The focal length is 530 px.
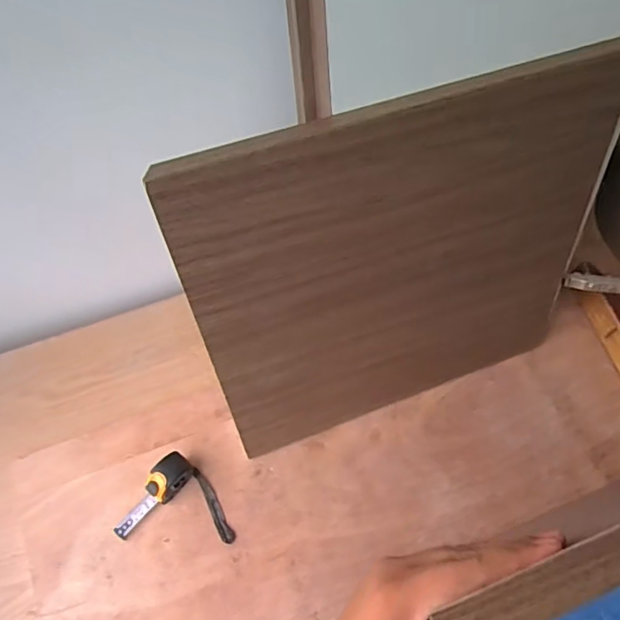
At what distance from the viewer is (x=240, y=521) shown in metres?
0.681

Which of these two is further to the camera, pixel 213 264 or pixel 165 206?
pixel 213 264

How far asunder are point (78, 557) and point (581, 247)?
2.938 ft

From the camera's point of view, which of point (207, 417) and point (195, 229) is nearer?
point (195, 229)

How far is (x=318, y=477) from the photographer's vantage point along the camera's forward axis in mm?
706

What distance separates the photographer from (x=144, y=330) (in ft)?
2.746

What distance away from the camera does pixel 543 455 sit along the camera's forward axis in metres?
0.726

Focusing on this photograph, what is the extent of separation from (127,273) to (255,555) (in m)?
0.559

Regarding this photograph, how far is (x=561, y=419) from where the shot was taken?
76.2cm

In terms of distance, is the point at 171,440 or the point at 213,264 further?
the point at 171,440

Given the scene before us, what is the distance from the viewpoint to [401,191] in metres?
0.516

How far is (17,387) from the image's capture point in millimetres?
792

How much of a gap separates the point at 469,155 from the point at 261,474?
18.66 inches

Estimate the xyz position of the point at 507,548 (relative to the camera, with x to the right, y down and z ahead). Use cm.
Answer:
(10.0, 12.1, 25.7)

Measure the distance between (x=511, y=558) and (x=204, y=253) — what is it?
1.115ft

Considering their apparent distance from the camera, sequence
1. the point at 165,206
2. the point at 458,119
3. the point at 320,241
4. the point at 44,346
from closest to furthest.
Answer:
the point at 165,206 < the point at 458,119 < the point at 320,241 < the point at 44,346

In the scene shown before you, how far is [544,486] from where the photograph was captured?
699 mm

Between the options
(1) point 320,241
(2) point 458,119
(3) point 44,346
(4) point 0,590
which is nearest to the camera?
(2) point 458,119

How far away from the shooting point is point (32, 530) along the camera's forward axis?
676 mm

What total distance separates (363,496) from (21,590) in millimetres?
447

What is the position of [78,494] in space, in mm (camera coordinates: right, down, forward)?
(-309, 249, 697)

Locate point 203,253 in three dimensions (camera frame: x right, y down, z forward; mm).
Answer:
(-93, -48, 471)

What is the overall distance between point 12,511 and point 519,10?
83.2 centimetres
